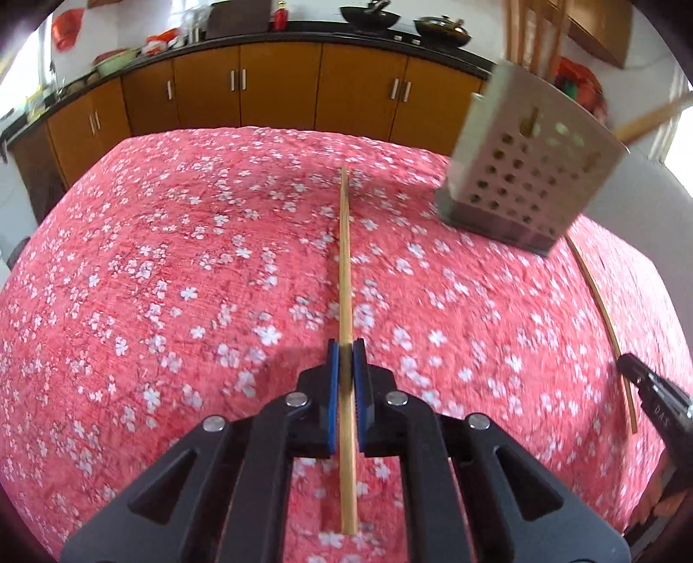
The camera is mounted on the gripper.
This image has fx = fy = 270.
### How far away does the spot at pixel (283,73) sit from the point where this was shot? I need it in centimetres.
91.0

### Give me the direct distance from the spot at pixel (305,83) to the spot at pixel (243,353). I need it in centimetres.
127.3

### Which is closer to where the photo was taken from, the spot at pixel (253,147) or the spot at pixel (545,202)?
spot at pixel (545,202)

### What's the distance from my viewpoint to the spot at pixel (422,69)? I need it in centimetres.
87.8

